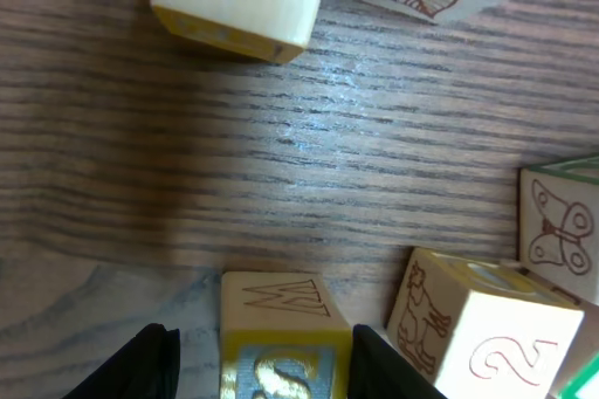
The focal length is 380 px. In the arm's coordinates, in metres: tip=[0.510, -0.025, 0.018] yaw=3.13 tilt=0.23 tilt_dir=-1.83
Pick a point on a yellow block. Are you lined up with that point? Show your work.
Yellow block: pixel (276, 307)
Where the gripper would land: (245, 345)
Error right in the picture ~ 0.008 m
Error up in the picture ~ 0.011 m
Picture right, in the arm's axes = (cos(yaw), sin(yaw)) = (cos(3.13), sin(3.13)) = (-1.000, 0.012)
Picture up, in the arm's axes = (-sin(yaw), cos(yaw)) = (-0.012, -1.000)
Move = error right * picture right + error up * picture up = 0.008 * (-1.000, 0.012) + 0.011 * (-0.012, -1.000) = (-0.008, -0.011) m
Goal = tip + move = (0.510, -0.025) + (-0.008, -0.011) = (0.502, -0.036) m
Length of the move = sqrt((-0.008)**2 + (-0.011)**2) = 0.014 m
Lined up (within 0.02 m)? 0.014 < 0.02, so yes
